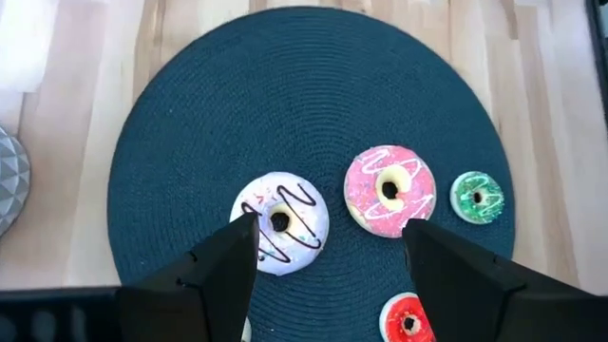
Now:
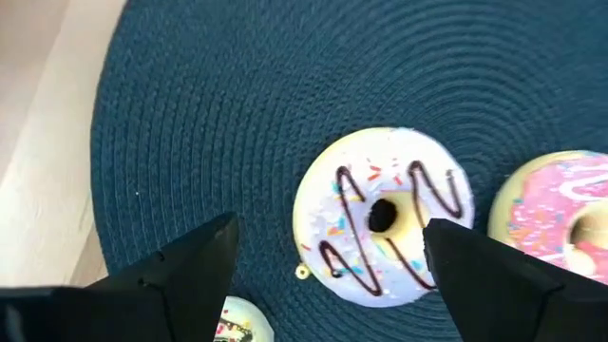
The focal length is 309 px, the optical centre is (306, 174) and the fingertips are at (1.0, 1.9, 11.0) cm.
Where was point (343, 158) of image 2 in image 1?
[242, 198]
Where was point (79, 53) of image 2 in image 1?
[92, 199]
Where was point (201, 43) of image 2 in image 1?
[156, 171]
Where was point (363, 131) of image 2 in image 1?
[250, 182]
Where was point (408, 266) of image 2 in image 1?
[298, 240]
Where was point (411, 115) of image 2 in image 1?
[280, 164]
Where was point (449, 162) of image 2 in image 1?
[297, 180]
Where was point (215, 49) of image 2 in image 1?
[164, 171]
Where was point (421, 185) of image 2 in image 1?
[286, 196]
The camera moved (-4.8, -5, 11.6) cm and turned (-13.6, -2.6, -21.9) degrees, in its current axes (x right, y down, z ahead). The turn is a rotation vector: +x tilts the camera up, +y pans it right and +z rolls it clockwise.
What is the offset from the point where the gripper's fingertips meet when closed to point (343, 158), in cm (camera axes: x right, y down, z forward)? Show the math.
Match in image 1: (242, 198)
Lens distortion: small
Without the rotation = (242, 198) rotated by (13.6, 2.6, 21.9) degrees = (265, 103)
Disparity in x = 265 − 343 = -78 px
Pixels from centre = 265 − 306 = -41 px
Depth = (focal length × move right − pixels from centre × move ahead) / disparity = (309 × (-4.8) − (-41) × 11.6) / (-78) = (-1483.2 − (-475.6)) / (-78) = -1007.6 / (-78) = 12.9 cm
Right of the camera = (x − centre x) × depth / focal length = (343 − 306) × 12.9 / 309 = 1.5 cm
Down from the camera = (y − centre y) × depth / focal length = (158 − 174) × 12.9 / 309 = -0.7 cm
Offset = (right, down, depth) − fingertips = (1.5, -0.7, 12.9) − (1.0, 1.9, 11.0) = (0.5, -2.6, 1.9) cm
Would the fingertips close on that exact spot? no
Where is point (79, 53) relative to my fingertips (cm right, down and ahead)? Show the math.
Match in image 1: (92, 199)
Lens distortion: small
Without the rotation = (92, 199) rotated by (13.6, 2.6, 21.9) degrees = (124, 47)
Disparity in x = 124 − 79 = 45 px
Pixels from centre = 124 − 306 = -182 px
Depth = (focal length × move right − pixels from centre × move ahead) / disparity = (309 × (-4.8) − (-182) × 11.6) / 45 = (-1483.2 − (-2111.2)) / 45 = 628 / 45 = 14.0 cm
Right of the camera ≈ -10.5 cm
Down from the camera ≈ -5.5 cm
Offset = (right, down, depth) − fingertips = (-10.5, -5.5, 14.0) − (1.0, 1.9, 11.0) = (-11.5, -7.4, 3.0) cm
Would the fingertips close on that exact spot? no
